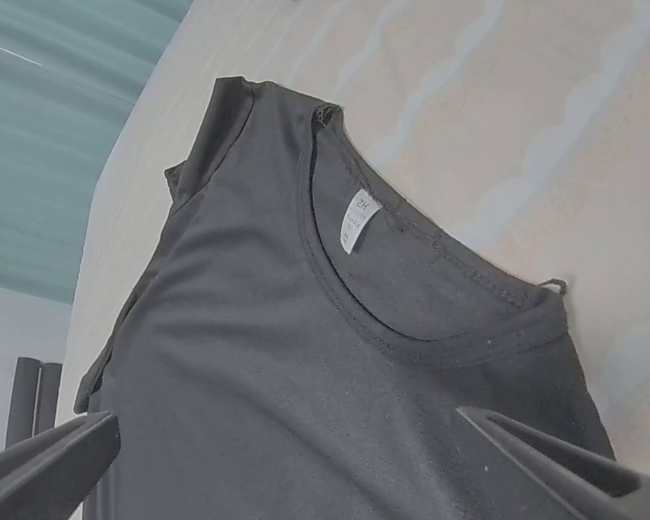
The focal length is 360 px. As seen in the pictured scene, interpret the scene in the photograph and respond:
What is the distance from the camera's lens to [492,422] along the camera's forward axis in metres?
0.08

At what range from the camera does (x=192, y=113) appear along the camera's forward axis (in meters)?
0.49

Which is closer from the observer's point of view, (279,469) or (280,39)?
(279,469)

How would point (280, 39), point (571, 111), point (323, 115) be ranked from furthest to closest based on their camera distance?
point (280, 39) > point (323, 115) > point (571, 111)

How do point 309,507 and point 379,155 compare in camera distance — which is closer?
point 309,507

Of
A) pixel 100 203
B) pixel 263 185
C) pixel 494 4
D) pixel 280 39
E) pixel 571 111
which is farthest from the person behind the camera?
pixel 100 203

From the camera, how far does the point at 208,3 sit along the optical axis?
72.2 cm

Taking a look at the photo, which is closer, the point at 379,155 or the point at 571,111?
the point at 571,111

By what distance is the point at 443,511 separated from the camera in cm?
12.1

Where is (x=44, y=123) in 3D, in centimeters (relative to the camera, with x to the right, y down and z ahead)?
(-129.6, -63.3, 130.9)

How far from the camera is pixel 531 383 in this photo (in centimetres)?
11.5

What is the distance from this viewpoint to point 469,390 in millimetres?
129

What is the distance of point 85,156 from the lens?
1520mm

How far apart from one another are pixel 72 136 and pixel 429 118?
1838 mm

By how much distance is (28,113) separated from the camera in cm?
123.8

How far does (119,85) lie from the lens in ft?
4.38

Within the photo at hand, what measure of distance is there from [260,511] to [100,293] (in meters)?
0.62

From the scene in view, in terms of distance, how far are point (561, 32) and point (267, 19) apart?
1.182 feet

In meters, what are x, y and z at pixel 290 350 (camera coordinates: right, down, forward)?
(-0.019, 0.052, 0.206)

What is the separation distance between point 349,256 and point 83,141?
182.1 cm

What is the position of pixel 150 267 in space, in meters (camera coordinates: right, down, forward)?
(-0.209, 0.011, 0.404)

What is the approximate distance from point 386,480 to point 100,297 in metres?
0.66

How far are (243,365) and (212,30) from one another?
62.6 centimetres
